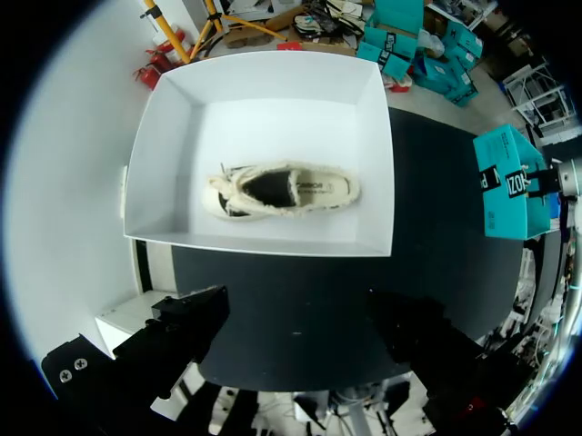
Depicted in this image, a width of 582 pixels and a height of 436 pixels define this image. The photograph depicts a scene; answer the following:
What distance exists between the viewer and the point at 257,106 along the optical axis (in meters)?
0.338

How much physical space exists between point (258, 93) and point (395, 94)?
129.4cm

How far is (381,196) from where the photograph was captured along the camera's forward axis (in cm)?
23.5

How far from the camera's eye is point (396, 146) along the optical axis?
345 millimetres

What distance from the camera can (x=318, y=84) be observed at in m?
0.283

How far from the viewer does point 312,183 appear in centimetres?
31.9

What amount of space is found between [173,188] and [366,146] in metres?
0.379

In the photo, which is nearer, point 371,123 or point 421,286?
point 371,123

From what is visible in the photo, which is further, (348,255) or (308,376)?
(308,376)

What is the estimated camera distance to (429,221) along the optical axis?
347 mm

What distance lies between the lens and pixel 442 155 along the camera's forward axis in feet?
1.136

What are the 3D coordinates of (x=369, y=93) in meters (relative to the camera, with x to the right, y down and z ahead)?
(0.122, -0.220, 0.253)

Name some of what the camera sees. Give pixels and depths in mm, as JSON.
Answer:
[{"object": "white box", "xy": [164, 145], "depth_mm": 280}]

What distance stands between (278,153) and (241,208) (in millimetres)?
135

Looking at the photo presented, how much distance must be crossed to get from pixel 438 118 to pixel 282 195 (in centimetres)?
158.7

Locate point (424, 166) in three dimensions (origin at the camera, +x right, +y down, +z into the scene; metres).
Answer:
(0.282, -0.126, 0.346)

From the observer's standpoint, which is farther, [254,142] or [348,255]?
[254,142]

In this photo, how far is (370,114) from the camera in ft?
0.854
